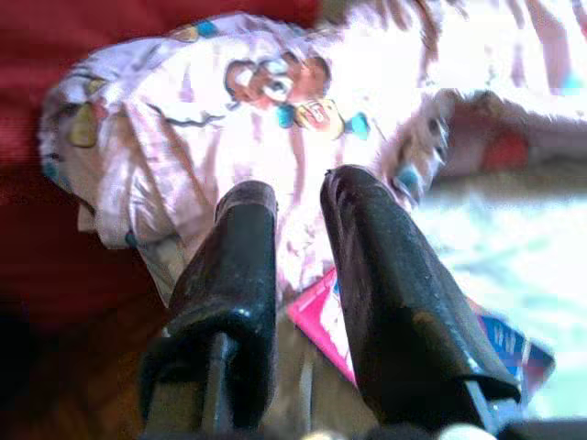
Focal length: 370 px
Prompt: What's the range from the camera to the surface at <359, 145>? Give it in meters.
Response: 0.494 meters.

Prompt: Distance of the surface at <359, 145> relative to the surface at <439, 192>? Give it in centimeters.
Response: 12.5 centimeters.

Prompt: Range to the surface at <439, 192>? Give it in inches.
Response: 18.9 inches.

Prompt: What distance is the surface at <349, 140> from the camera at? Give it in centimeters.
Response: 49.9 centimeters.

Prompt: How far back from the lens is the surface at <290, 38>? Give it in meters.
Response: 0.778 meters.

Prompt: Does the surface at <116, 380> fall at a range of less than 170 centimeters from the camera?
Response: Yes.

